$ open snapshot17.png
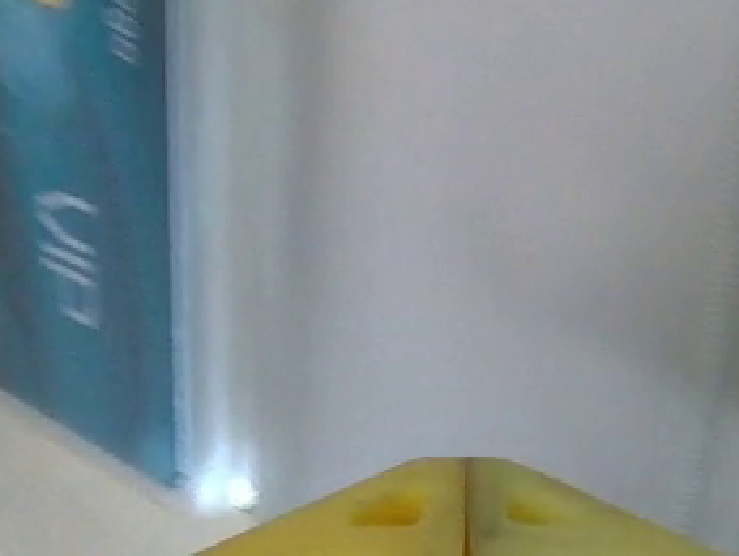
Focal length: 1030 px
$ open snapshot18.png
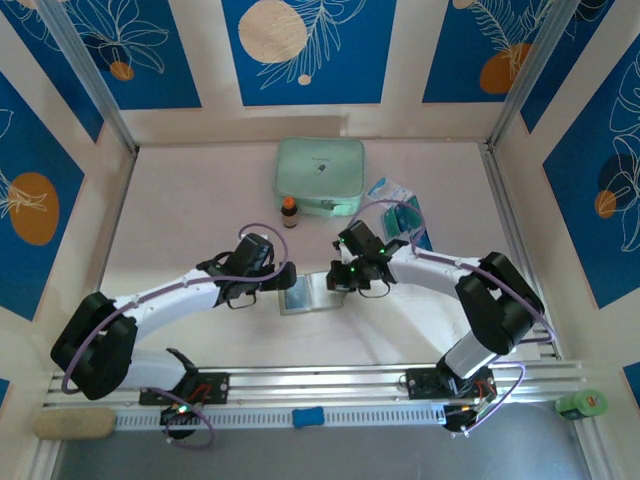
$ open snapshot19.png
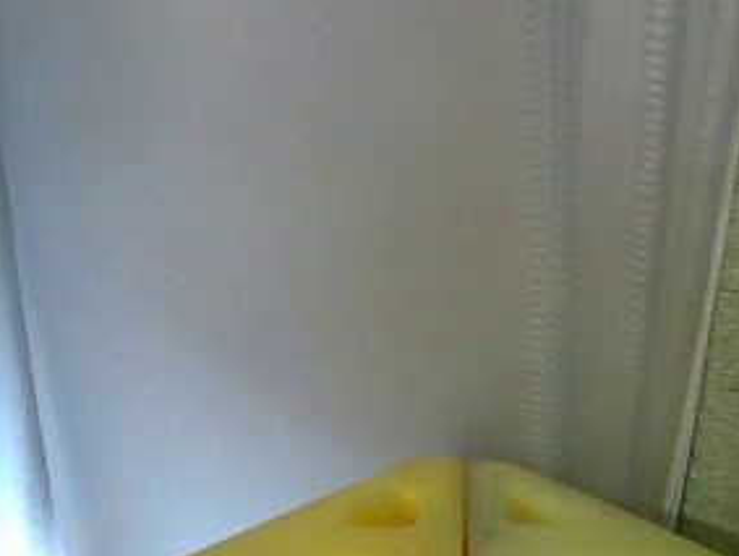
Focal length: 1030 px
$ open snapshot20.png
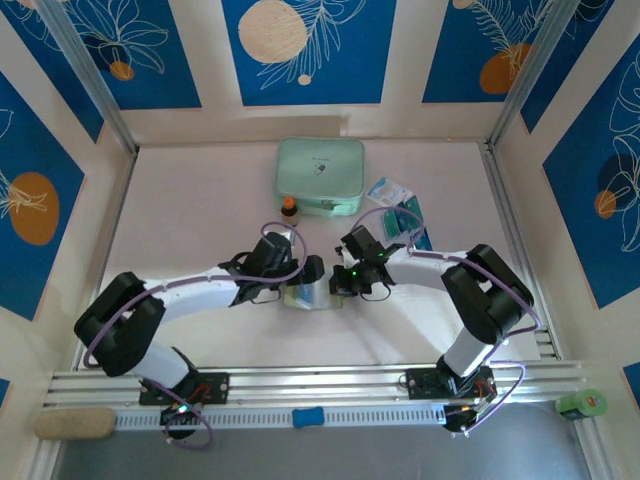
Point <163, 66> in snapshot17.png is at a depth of 14 cm.
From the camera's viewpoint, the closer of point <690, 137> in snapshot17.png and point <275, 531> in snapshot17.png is point <275, 531> in snapshot17.png.
